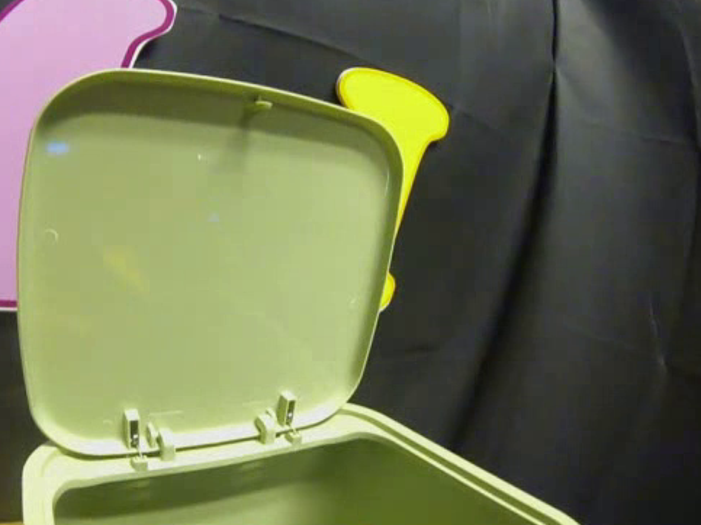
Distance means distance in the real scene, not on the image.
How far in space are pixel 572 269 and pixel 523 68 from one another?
1.167ft

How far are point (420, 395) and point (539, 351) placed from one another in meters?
0.219

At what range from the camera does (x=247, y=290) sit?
225 mm

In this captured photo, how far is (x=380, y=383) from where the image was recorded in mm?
535

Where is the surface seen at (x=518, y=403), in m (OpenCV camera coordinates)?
(0.274, 0.238, 0.672)

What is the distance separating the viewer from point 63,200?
16.2 cm

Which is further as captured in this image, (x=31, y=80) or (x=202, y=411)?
(x=31, y=80)

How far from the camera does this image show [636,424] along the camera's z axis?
1.810 feet

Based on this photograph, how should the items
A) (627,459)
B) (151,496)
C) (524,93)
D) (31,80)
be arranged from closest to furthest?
(151,496)
(31,80)
(627,459)
(524,93)

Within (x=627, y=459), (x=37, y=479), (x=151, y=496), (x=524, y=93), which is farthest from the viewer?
(x=524, y=93)

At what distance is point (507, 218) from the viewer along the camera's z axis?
66.3 centimetres

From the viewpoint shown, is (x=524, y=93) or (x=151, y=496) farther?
(x=524, y=93)

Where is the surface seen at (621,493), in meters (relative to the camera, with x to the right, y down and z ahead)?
(0.436, 0.360, 0.537)

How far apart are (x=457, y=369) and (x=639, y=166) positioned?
0.454 m

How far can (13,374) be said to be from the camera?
0.981ft

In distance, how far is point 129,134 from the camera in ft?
0.577

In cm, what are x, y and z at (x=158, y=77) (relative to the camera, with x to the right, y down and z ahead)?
(-7.6, -9.3, 17.3)

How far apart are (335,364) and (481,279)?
16.81 inches

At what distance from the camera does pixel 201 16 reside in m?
0.339

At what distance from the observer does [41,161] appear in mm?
153

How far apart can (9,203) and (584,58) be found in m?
0.823

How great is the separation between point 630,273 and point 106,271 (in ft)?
2.166

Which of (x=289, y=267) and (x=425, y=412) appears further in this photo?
(x=425, y=412)
